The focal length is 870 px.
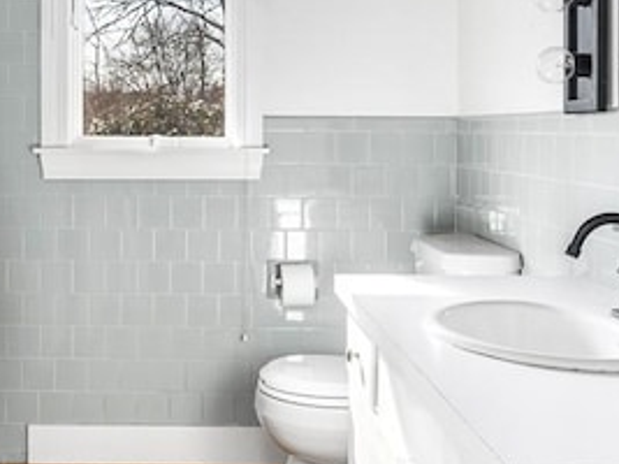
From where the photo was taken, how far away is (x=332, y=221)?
10.3 feet

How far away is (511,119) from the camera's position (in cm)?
263

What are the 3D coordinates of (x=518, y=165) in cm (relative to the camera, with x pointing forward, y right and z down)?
(258, 58, -19)

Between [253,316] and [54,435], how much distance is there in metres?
0.83

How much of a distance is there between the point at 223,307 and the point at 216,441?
1.57 ft

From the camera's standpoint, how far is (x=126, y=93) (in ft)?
9.99

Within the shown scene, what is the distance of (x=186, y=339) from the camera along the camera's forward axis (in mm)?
3127

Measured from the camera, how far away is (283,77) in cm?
308

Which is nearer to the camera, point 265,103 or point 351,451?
point 351,451

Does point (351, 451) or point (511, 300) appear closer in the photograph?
point (511, 300)

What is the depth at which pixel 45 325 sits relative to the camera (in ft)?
10.0

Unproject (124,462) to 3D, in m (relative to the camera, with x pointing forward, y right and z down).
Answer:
(3.13, -0.66, 0.82)

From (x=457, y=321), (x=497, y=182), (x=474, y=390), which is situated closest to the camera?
(x=474, y=390)

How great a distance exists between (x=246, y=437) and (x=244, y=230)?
731mm

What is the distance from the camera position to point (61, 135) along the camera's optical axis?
9.81 feet

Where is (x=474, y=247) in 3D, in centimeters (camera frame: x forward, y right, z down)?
(276, 49, 4)

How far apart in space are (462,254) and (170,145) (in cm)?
107

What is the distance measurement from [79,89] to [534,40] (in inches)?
60.6

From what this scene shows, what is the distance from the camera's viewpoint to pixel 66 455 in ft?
10.2

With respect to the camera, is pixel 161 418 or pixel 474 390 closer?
pixel 474 390

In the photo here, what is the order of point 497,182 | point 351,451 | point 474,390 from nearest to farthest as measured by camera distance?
1. point 474,390
2. point 351,451
3. point 497,182

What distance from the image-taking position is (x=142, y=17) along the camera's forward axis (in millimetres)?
3029

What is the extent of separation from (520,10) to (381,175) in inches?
32.7
